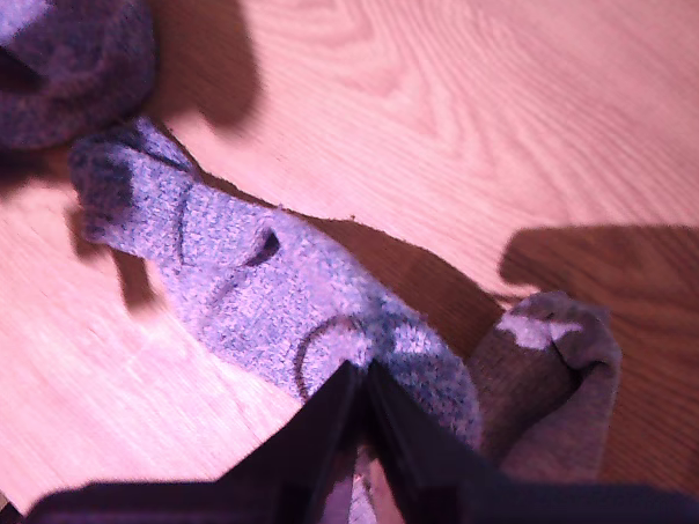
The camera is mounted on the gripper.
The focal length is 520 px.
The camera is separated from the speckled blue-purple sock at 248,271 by 22.9 cm.
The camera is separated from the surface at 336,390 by 11.1 cm.
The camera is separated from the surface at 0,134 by 26.3 cm.
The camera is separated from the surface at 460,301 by 24.1 cm.
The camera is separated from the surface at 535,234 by 24.0 cm.
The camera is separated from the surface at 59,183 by 26.9 cm.
